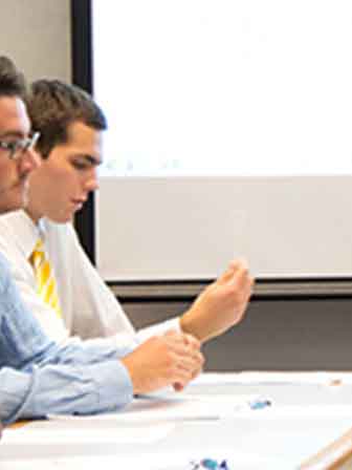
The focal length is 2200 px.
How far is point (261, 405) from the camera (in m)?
4.201
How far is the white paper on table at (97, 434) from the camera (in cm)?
367.9
